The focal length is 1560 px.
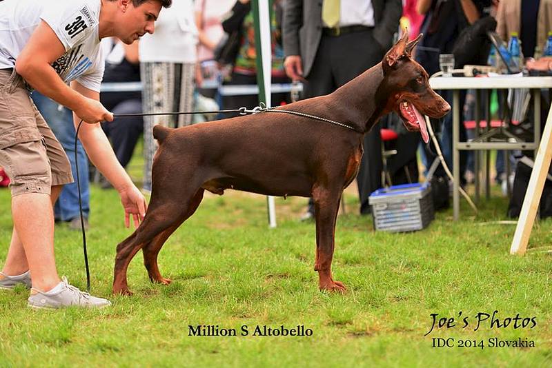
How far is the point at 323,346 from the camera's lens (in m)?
6.83

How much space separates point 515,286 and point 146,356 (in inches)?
114

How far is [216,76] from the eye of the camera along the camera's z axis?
2255 cm

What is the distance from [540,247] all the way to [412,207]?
74.8 inches

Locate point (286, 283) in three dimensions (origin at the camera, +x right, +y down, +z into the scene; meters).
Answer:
(0.06, 0.59, 9.20)

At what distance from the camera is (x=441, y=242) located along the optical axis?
1140cm

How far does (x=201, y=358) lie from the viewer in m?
6.59

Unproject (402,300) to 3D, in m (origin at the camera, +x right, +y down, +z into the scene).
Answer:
(0.68, 0.63, 8.41)

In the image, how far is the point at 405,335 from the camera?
23.4 feet

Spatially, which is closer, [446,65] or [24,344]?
[24,344]

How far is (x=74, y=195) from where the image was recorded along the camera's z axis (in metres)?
14.3

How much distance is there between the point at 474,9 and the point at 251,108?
656 centimetres

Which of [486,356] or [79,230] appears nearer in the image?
[486,356]

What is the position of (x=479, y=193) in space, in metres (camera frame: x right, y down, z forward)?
(1.95, 0.10, 14.99)

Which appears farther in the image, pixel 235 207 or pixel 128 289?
pixel 235 207

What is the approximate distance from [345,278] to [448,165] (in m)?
6.76

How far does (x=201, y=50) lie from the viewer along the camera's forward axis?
22797 mm

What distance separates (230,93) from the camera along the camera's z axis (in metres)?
20.7

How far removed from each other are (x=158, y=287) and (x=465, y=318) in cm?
229

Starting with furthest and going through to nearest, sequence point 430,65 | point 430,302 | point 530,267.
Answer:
point 430,65, point 530,267, point 430,302

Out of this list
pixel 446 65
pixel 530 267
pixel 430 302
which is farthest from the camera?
pixel 446 65

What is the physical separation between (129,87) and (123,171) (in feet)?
40.6

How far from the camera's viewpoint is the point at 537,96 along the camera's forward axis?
12312 millimetres
